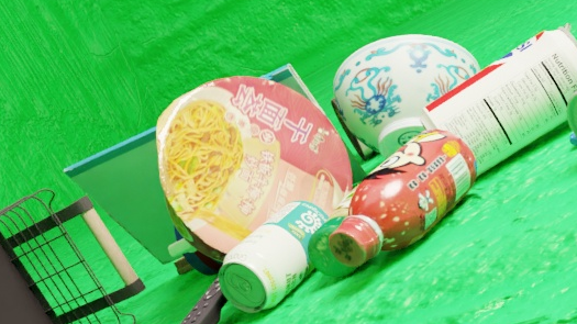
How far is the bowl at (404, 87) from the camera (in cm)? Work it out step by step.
Edge pixels: (344, 133), (462, 46)
Physical size ~ 13.9 cm
Apparent size = sqrt((462 - 344)**2 + (133 - 46)**2) = 147 px
Focal length ~ 1010 px
Distance = focal length * physical size / apparent size = 1010 * 13.9 / 147 = 95.5 cm
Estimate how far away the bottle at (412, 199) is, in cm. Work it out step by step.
Edge pixels: (335, 258), (464, 141)
Physical size ~ 12.7 cm
Apparent size = sqrt((464 - 335)**2 + (258 - 141)**2) = 174 px
Distance = focal length * physical size / apparent size = 1010 * 12.7 / 174 = 73.7 cm
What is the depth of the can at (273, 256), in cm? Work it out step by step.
Edge pixels: (227, 300), (327, 214)
Physical size ~ 10.5 cm
Apparent size = sqrt((327 - 227)**2 + (300 - 214)**2) = 132 px
Distance = focal length * physical size / apparent size = 1010 * 10.5 / 132 = 80.3 cm
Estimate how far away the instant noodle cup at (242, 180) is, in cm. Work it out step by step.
Edge pixels: (169, 210), (340, 135)
Physical size ~ 17.0 cm
Apparent size = sqrt((340 - 169)**2 + (210 - 135)**2) = 187 px
Distance = focal length * physical size / apparent size = 1010 * 17.0 / 187 = 91.8 cm
